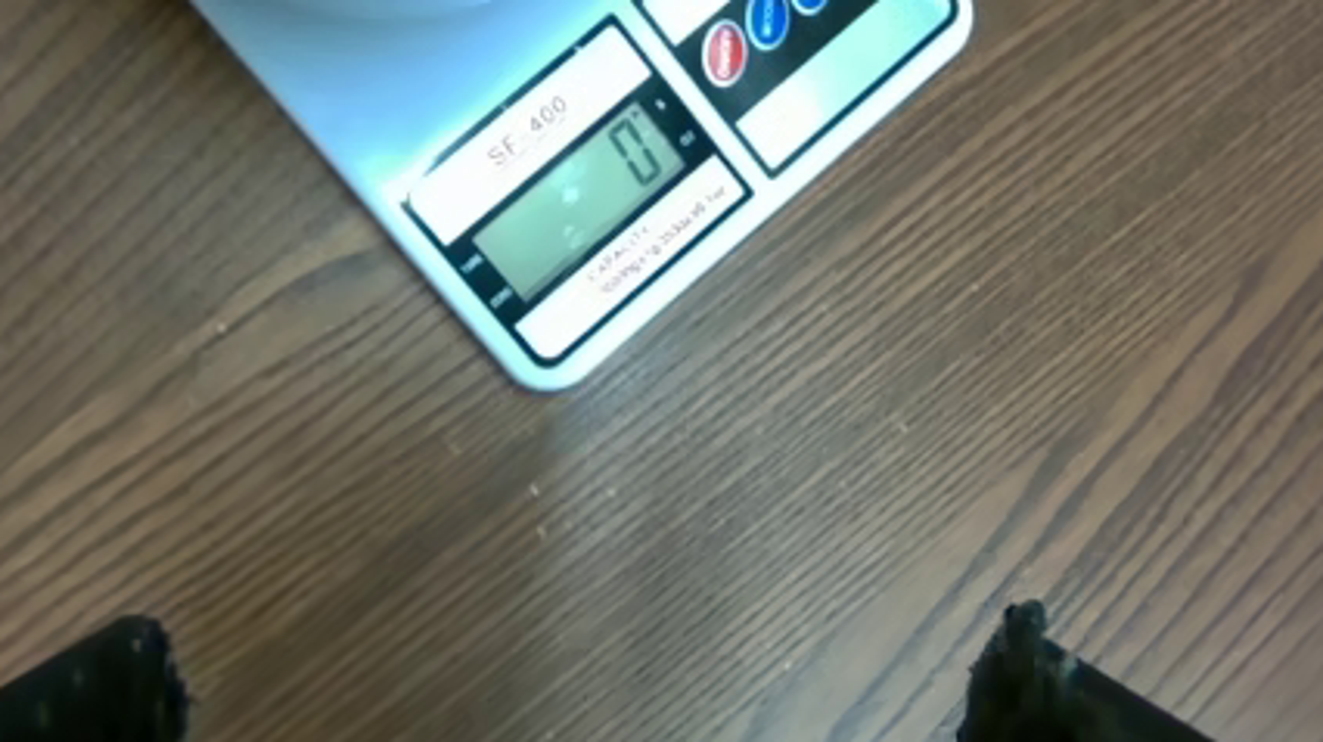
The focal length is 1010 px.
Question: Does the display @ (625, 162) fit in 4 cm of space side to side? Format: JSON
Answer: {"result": true}

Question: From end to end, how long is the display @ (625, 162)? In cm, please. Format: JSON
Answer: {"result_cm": 5.2}

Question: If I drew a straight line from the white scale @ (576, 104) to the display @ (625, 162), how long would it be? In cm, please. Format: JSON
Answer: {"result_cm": 1.8}

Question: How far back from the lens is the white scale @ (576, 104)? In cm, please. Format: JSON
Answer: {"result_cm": 23.9}

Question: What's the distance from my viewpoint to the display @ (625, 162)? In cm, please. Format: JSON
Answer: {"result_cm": 24.2}

